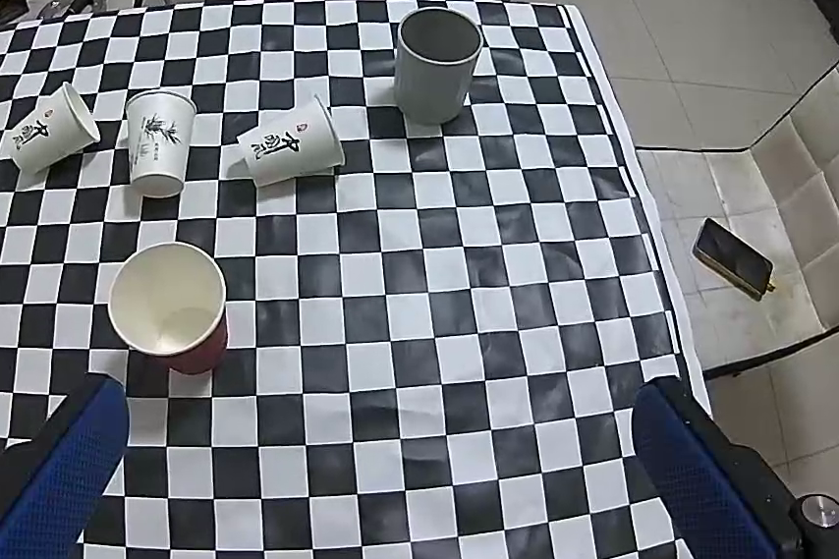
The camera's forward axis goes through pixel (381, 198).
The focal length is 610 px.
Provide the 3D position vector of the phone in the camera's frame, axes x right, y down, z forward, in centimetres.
(62.0, 9.8, 93.0)

